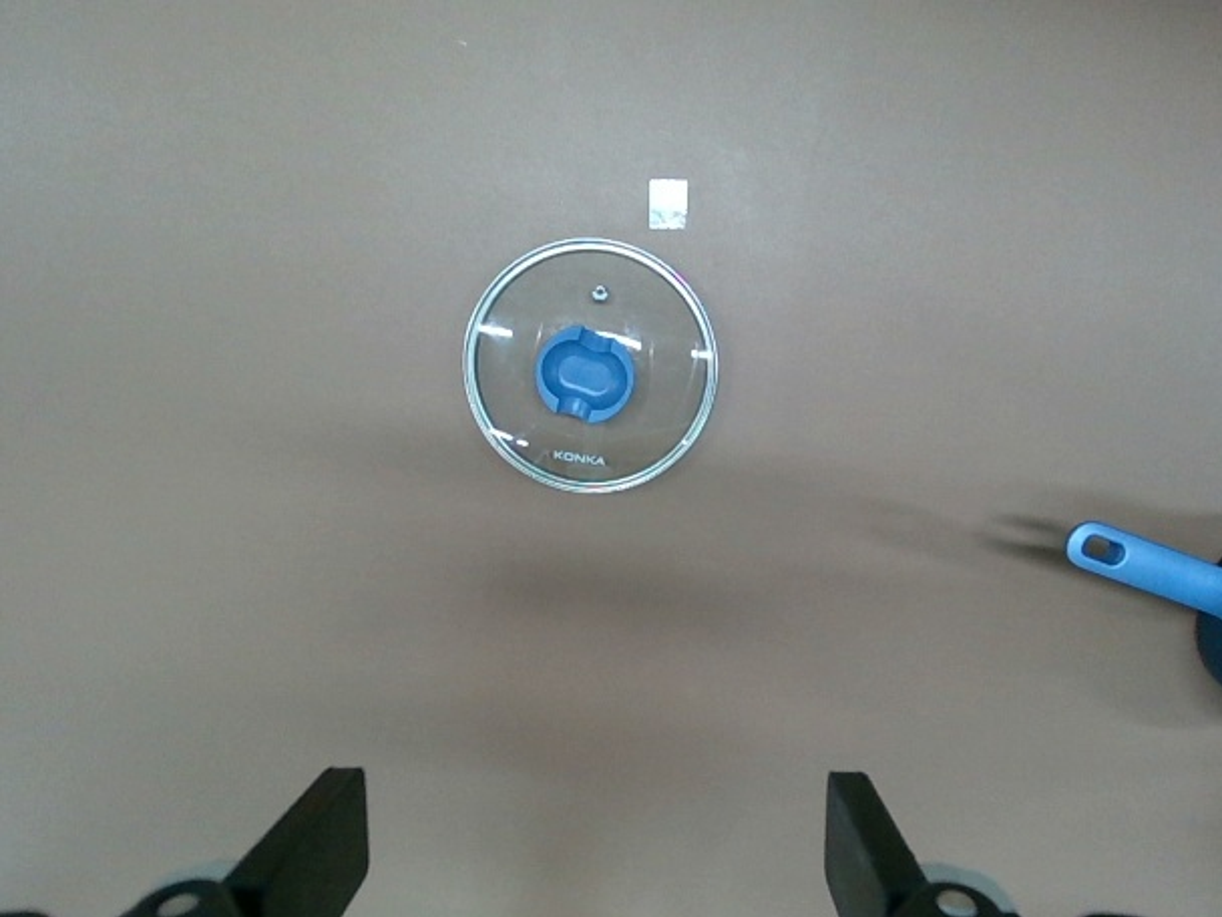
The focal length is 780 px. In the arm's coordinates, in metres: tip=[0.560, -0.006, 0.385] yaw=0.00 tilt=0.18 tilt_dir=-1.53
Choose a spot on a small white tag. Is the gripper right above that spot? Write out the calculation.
Small white tag: at (670, 202)
Spot straight below the gripper: (629, 433)
Offset right in the image ~ 0.030 m
Offset up in the image ~ 0.151 m
Image right, in the arm's axes = (cos(yaw), sin(yaw)) = (cos(0.00), sin(0.00)) = (1.000, 0.000)
Image up, in the arm's axes = (-sin(yaw), cos(yaw)) = (0.000, 1.000)
Move = offset right * image right + offset up * image up = 0.030 * (1.000, 0.000) + 0.151 * (0.000, 1.000) = (0.030, 0.151) m
New position = tip + move = (0.560, -0.006) + (0.030, 0.151) = (0.590, 0.145) m
Length of the move = sqrt(0.030**2 + 0.151**2) = 0.154 m
Lined up (within 0.02 m)? 0.154 >= 0.02, so no
